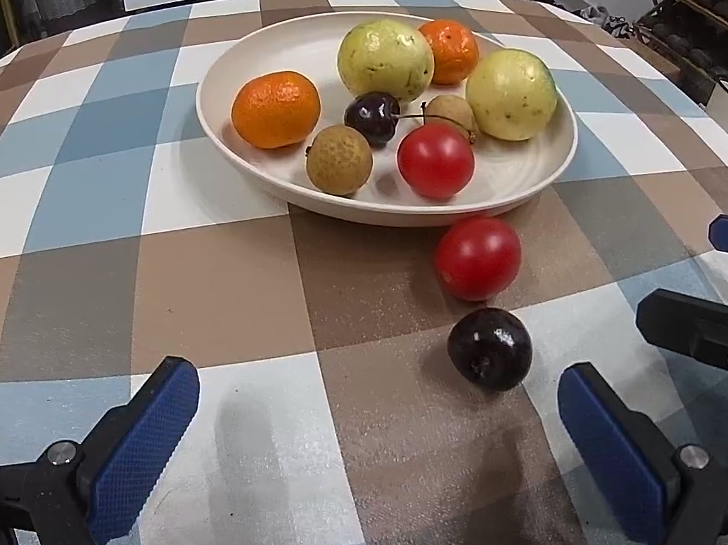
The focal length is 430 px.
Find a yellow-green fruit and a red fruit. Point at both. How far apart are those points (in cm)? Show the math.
Yellow-green fruit: pixel (511, 89), depth ~ 22.4 cm
Red fruit: pixel (480, 251), depth ~ 16.5 cm
Difference across the image ~ 9.5 cm
Depth difference = 22.4 - 16.5 = 5.9 cm
Distance = sqrt(difference across the image**2 + depth difference**2) = sqrt(9.5**2 + 5.9**2) = 11.2 cm
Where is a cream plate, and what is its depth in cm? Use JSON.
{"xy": [511, 171], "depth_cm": 23.9}
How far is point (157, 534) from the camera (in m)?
0.106
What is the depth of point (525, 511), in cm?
12.4
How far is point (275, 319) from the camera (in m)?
0.169
